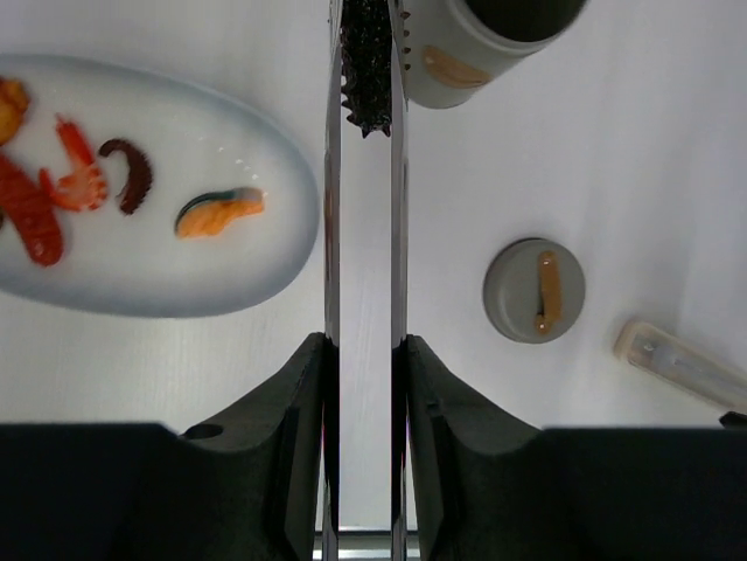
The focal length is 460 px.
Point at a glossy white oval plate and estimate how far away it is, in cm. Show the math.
Pixel: (125, 265)
Endpoints: (149, 315), (163, 77)
Size in the image = sqrt((163 - 149)^2 + (315 - 77)^2) = 238 px
Actual size: about 19.1 cm
Distance from the camera = focal length * actual size / size in the image = 460 * 19.1 / 238 = 36.9 cm
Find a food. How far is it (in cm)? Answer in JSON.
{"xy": [135, 187], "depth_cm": 36.6}
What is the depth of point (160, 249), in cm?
38.7
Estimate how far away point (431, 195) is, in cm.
44.3
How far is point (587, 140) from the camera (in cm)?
47.2
